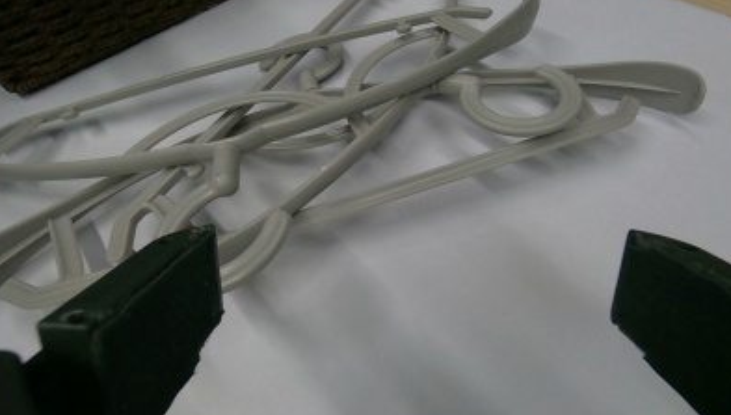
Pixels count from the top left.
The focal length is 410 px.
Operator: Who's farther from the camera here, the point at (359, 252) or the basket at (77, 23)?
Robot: The basket at (77, 23)
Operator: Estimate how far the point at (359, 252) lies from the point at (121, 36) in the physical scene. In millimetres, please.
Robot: About 274 millimetres
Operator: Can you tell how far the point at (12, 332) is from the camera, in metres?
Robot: About 0.202 metres
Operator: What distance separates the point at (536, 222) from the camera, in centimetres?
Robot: About 21.1 centimetres
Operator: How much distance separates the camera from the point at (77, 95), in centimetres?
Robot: About 30.7 centimetres
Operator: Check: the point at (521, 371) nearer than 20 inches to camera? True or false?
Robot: True
